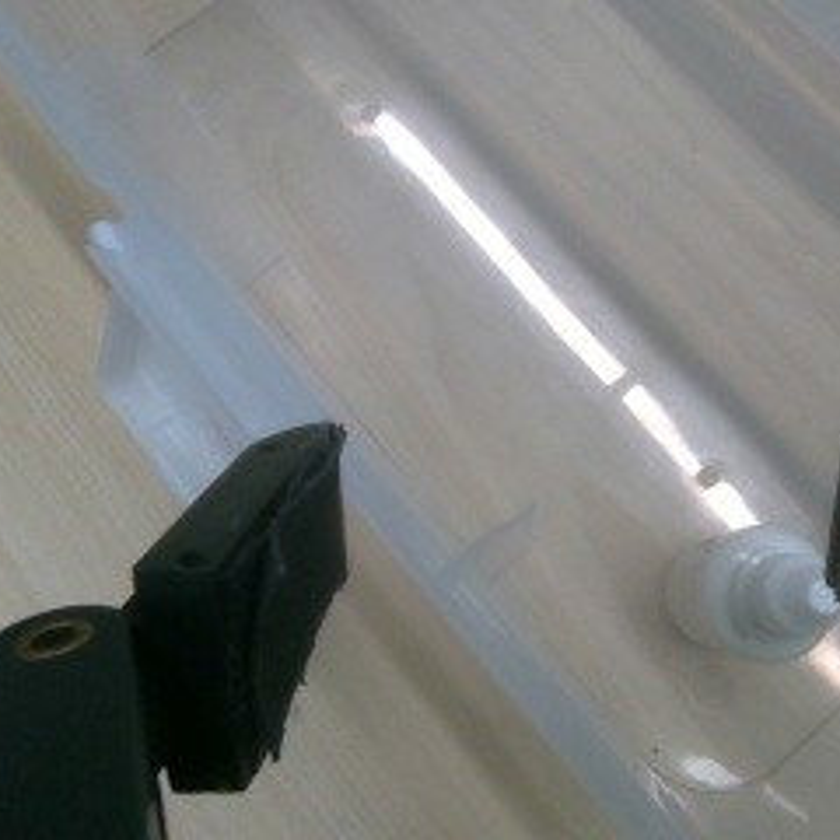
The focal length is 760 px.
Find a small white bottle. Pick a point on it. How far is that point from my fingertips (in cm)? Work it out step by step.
Where the fingertips would meet: pixel (576, 464), depth ~ 11.2 cm
Small white bottle: pixel (747, 593), depth ~ 21.0 cm
Forward = object depth - fingertip depth = 21.0 - 11.2 = 9.8 cm
Right of the fingertips ~ 5.5 cm
Down from the fingertips ~ 4.2 cm
Total distance = sqrt(forward**2 + right**2 + down**2) = sqrt(9.8**2 + 5.5**2 + 4.2**2) = 12.0 cm
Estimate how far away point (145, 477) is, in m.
0.23
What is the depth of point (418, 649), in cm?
21.9
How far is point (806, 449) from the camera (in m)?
0.23
